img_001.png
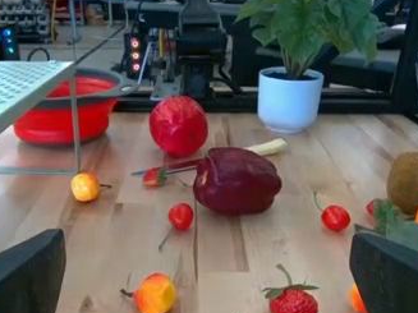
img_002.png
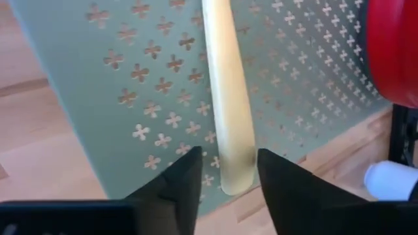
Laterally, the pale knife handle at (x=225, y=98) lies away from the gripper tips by 3 millimeters left.
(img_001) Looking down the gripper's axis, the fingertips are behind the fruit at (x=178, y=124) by 427 millimeters.
